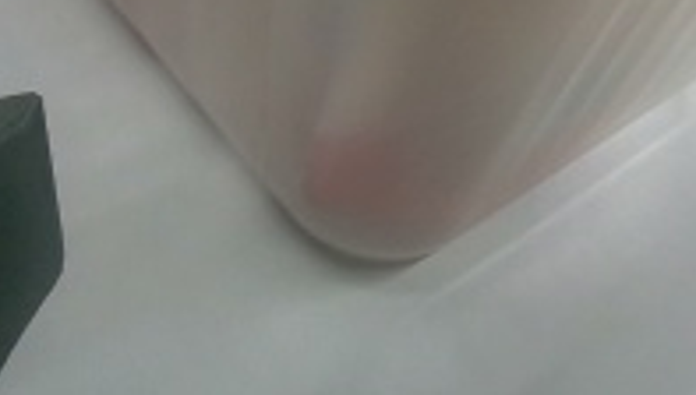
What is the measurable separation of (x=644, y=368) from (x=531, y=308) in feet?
0.082

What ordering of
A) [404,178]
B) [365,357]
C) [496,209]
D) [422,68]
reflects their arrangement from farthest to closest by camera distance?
[496,209] > [365,357] > [404,178] > [422,68]

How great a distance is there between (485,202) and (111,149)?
0.082 meters

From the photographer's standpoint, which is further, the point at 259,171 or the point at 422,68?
the point at 259,171

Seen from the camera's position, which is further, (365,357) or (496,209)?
(496,209)

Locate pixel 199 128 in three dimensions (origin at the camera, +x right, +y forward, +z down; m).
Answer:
(-0.034, 0.176, -0.016)

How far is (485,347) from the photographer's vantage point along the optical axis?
154 millimetres

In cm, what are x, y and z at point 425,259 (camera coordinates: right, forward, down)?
(1.7, 16.5, 1.3)

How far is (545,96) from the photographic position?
4.84 inches

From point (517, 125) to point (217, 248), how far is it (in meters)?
0.068

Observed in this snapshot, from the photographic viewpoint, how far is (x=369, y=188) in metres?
0.130

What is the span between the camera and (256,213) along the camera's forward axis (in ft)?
0.540

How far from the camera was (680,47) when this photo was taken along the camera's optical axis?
6.33 inches

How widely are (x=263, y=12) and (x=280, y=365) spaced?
65 millimetres

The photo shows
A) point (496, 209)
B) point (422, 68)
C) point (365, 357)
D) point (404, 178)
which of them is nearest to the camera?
point (422, 68)

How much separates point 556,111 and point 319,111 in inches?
1.74

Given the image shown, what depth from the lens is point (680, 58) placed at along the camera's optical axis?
17.0 centimetres

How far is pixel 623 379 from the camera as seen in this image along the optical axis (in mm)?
155

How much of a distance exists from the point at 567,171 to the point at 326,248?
6.5 cm

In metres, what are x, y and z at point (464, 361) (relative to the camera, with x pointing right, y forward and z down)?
(0.023, 0.152, 0.032)

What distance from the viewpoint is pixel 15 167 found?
83mm

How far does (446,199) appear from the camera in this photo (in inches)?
5.30

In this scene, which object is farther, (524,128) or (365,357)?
(365,357)
